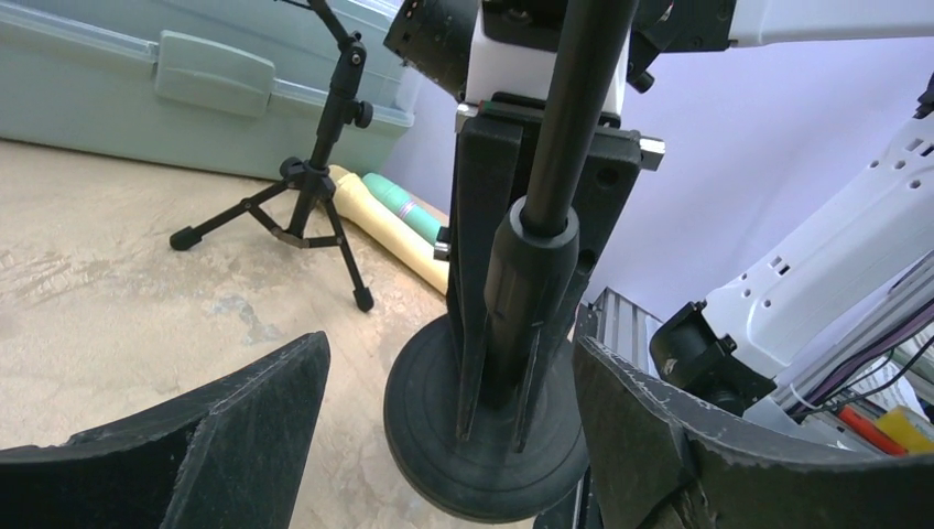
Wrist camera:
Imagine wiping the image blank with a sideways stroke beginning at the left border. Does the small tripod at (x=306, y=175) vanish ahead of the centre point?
yes
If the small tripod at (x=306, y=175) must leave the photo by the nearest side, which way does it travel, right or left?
left
